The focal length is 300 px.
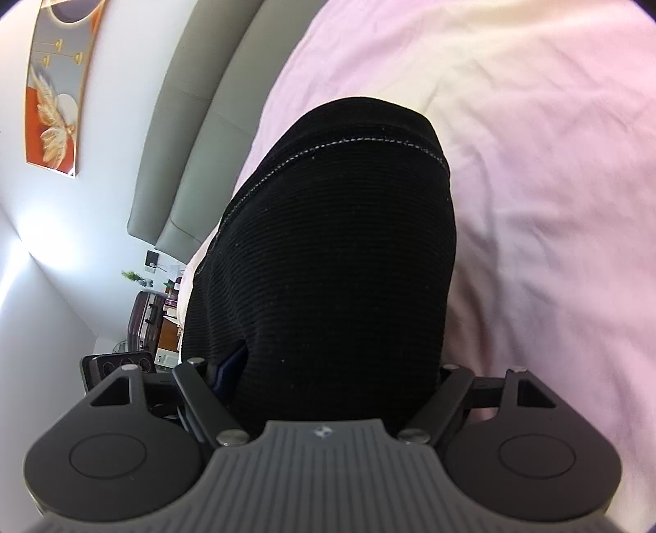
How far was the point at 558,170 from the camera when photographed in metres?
0.134

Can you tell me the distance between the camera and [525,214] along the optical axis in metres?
0.155

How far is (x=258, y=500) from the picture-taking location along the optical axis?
4.0cm

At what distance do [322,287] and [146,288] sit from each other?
2.405 m

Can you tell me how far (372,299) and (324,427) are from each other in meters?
0.042

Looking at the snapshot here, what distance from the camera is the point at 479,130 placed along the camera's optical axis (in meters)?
0.193

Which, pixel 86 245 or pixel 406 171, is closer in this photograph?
pixel 406 171

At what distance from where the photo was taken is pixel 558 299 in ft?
0.414

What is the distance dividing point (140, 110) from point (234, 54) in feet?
1.934

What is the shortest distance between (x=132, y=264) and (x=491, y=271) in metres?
2.218

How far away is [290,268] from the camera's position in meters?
0.096

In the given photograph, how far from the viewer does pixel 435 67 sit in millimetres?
240

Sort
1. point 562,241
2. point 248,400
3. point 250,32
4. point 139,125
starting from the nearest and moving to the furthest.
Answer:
point 248,400, point 562,241, point 250,32, point 139,125

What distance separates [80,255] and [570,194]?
2512 mm

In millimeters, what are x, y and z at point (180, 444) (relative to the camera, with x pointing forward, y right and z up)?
(53, -30, -35)

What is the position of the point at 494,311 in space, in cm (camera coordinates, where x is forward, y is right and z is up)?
(16.2, 10.2, -2.0)

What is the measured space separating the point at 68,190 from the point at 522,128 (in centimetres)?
204.6

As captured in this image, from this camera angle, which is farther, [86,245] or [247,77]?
[86,245]

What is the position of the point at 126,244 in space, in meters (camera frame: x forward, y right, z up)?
(1.682, -1.283, 0.223)

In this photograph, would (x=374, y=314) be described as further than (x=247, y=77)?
No

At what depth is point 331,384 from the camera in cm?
8.4

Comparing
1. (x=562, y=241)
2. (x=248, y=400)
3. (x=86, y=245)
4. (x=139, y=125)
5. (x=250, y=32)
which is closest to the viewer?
(x=248, y=400)

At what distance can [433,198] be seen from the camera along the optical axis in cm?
10.4
